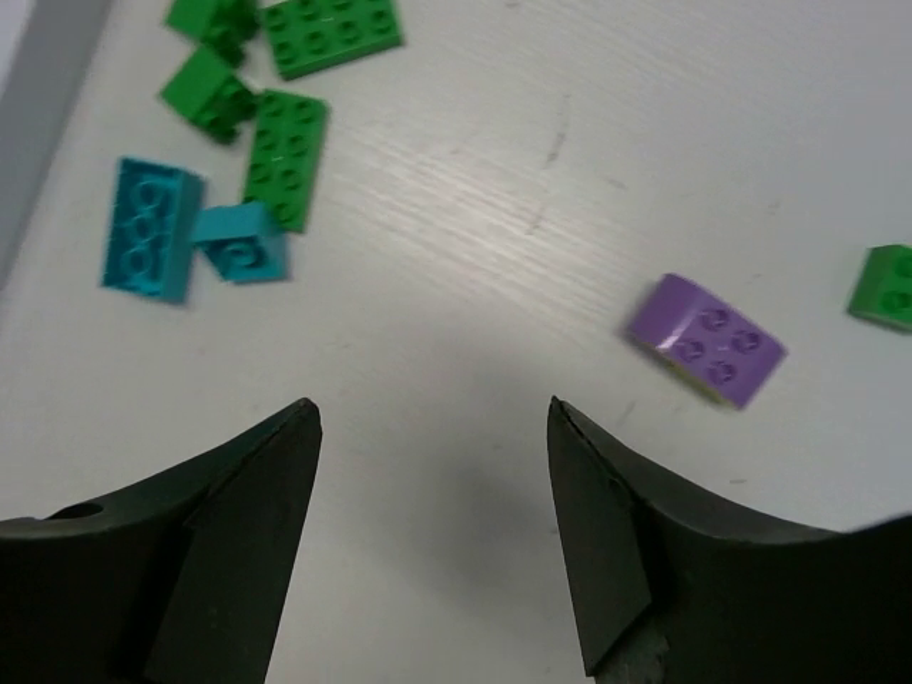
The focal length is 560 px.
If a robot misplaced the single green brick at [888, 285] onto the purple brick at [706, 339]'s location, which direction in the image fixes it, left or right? right
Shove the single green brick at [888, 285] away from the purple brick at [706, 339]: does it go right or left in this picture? right
